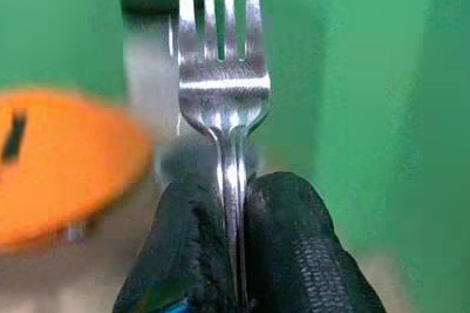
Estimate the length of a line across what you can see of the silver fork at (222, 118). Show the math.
Actual size ≈ 1.8 cm
Opposite edges: (186, 119), (263, 117)
Apparent size = √((263 − 186)² + (119 − 117)²) = 77 px
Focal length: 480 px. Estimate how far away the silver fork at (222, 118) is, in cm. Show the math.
Depth = focal length × actual size ÷ apparent size = 480 × 1.8 ÷ 77 = 11.2 cm
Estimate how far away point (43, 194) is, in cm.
37.5
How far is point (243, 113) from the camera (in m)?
0.11
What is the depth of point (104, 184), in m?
0.37
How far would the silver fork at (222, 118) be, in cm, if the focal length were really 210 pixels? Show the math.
Depth = focal length × actual size ÷ apparent size = 210 × 1.8 ÷ 77 = 4.9 cm
